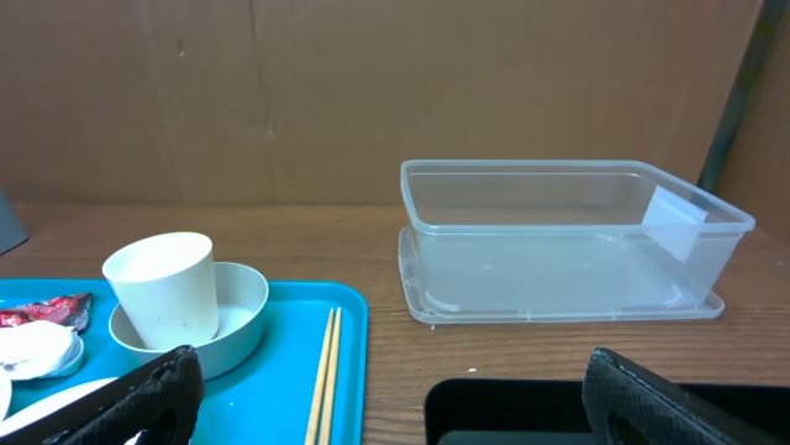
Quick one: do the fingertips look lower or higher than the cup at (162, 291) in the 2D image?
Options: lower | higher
lower
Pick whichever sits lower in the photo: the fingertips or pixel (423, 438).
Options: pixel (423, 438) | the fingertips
pixel (423, 438)
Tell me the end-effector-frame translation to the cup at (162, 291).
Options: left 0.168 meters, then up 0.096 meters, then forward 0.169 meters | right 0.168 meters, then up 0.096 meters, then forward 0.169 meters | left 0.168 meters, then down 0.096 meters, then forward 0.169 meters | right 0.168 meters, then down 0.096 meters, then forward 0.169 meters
left 0.168 meters, then down 0.096 meters, then forward 0.169 meters
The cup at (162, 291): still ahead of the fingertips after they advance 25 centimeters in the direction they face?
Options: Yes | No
No
